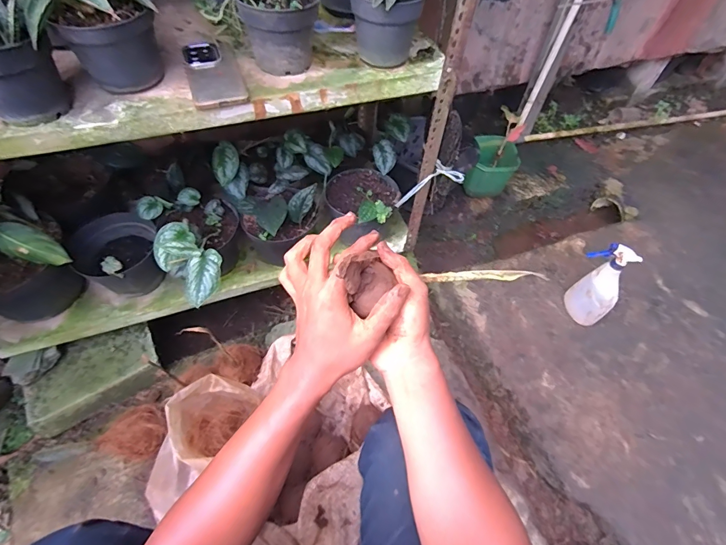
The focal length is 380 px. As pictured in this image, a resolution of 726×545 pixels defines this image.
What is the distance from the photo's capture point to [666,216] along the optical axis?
1272 mm

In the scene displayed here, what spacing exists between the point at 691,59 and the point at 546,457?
166.8cm

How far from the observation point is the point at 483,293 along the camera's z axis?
3.571 ft

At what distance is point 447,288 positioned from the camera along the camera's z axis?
1108 mm

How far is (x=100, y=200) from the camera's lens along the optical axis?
2.812 feet

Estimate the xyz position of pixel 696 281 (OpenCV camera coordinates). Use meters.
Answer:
(1.010, 0.027, 1.150)

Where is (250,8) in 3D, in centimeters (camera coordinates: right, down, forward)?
(-15.2, -35.7, 51.4)

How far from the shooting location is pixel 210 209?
848 millimetres

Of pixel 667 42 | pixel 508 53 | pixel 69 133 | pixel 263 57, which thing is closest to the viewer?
pixel 69 133

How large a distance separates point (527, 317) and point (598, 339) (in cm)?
18.6

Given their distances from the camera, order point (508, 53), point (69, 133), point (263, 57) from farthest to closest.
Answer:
1. point (508, 53)
2. point (263, 57)
3. point (69, 133)

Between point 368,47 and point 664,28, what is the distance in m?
1.379

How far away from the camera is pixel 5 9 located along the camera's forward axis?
0.415 m

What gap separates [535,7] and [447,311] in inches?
36.44

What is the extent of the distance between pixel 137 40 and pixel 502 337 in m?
0.984

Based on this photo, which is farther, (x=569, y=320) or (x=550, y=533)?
(x=569, y=320)

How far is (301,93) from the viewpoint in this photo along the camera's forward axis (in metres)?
0.578

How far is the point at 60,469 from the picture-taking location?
2.591 ft

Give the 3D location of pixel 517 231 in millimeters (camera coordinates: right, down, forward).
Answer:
(607, -160, 1494)

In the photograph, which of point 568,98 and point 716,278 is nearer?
point 716,278

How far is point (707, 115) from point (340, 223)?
2.057 metres

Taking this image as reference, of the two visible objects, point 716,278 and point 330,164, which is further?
point 716,278

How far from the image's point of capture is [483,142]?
1286mm
